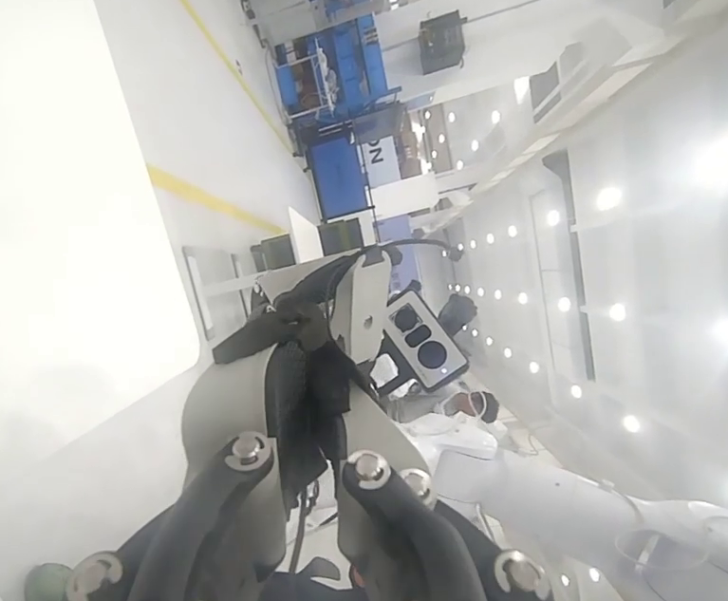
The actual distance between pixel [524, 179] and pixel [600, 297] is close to 2.15 metres.
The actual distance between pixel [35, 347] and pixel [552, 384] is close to 7.01 metres.
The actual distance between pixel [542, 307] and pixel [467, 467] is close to 6.82 metres.
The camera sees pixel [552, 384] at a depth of 6.52 metres.
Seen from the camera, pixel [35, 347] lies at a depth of 0.34 metres.
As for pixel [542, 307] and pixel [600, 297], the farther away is pixel [542, 307].
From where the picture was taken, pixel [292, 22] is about 5.00 metres away.
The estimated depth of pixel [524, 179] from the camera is 6.88 metres.
